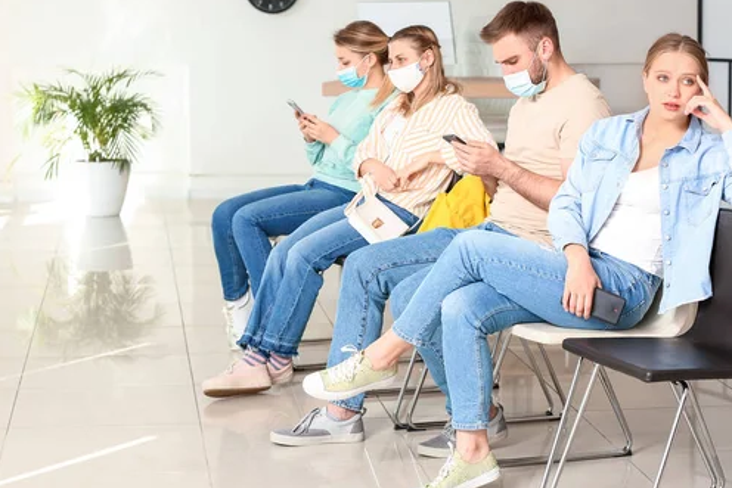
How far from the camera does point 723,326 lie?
311cm

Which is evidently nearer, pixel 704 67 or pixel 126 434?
pixel 704 67

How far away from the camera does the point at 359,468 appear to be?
11.6 ft

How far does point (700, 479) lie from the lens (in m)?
3.43

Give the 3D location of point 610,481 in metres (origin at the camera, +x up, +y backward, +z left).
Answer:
(-0.57, -3.43, -0.59)

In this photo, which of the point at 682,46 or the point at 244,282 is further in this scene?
the point at 244,282

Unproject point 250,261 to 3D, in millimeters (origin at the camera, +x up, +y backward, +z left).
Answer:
(-57, -4637, 375)

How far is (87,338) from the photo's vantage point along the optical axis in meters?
4.98

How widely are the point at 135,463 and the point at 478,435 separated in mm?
893

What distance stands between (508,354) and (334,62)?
4259 mm

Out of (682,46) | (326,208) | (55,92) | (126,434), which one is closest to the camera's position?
(682,46)

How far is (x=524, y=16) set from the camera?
3.62m

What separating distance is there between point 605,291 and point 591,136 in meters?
0.38

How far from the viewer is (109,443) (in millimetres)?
3747

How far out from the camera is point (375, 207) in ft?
13.4

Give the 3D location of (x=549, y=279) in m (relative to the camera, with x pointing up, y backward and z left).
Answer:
(-0.08, -3.20, -0.41)

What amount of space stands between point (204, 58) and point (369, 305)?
526 cm

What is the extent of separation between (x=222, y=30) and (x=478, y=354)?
5802mm

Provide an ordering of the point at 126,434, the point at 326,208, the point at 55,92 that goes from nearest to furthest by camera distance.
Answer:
1. the point at 126,434
2. the point at 326,208
3. the point at 55,92

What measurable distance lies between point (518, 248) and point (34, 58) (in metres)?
5.97

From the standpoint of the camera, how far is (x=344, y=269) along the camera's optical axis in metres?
3.78

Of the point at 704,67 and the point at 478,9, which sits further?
the point at 478,9

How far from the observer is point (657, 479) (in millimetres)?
2939
